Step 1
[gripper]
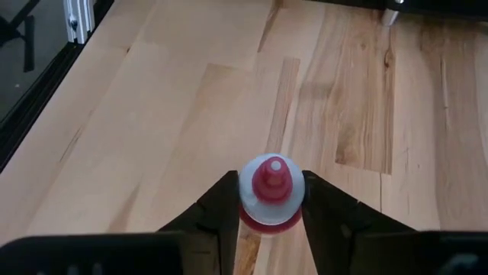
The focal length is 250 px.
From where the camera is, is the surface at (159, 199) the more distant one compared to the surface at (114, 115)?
no

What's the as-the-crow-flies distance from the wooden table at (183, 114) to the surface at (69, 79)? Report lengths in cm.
12.9

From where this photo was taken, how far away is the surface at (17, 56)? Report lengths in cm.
26.0

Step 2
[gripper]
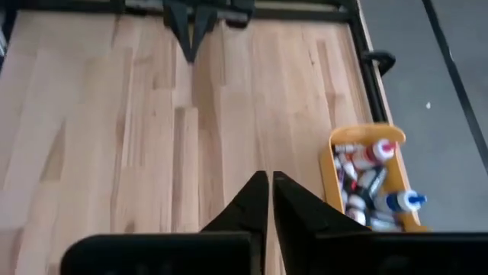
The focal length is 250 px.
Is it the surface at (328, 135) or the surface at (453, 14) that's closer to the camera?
surface at (328, 135)

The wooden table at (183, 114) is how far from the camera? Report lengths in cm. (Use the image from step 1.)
22.0

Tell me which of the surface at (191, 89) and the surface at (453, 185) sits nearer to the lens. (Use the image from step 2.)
surface at (191, 89)

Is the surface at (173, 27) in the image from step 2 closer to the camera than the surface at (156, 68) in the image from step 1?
no

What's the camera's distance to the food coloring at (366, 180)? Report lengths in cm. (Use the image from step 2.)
43.8

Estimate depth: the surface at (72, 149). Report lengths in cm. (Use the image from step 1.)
21.2

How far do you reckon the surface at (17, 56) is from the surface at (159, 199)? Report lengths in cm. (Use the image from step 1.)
23.3

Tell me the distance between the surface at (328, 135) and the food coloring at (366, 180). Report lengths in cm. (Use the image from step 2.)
11.0

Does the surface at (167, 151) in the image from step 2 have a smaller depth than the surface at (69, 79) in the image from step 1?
no

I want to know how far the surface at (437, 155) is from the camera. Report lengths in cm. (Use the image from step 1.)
19.3

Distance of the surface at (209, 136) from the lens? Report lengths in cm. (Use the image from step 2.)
46.2

